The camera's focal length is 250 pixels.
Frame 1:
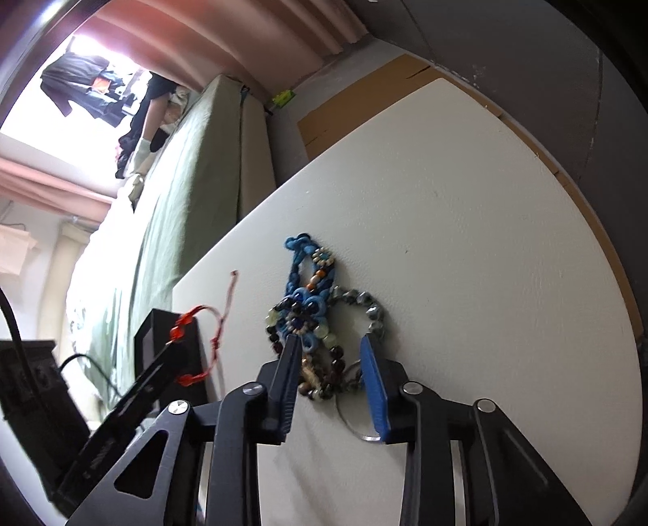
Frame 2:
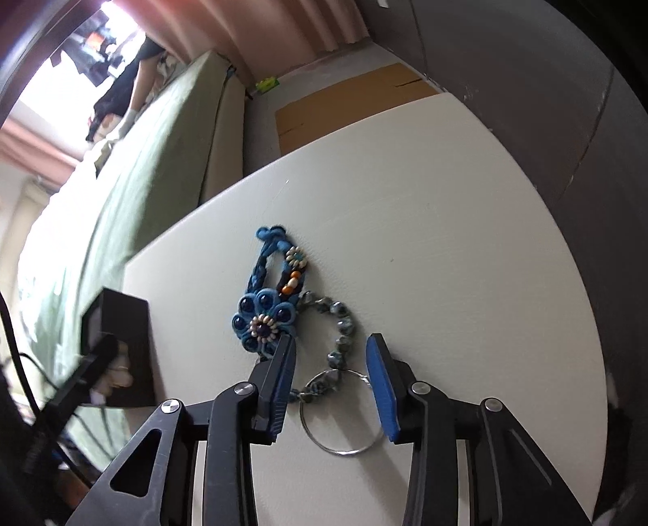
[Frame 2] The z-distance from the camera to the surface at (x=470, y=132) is 5.3 inches.
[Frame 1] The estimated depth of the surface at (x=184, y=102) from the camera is 42.3 inches.
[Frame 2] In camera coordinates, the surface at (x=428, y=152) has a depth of 5.7 inches.
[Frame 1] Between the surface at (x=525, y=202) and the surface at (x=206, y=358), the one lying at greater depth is the surface at (x=206, y=358).
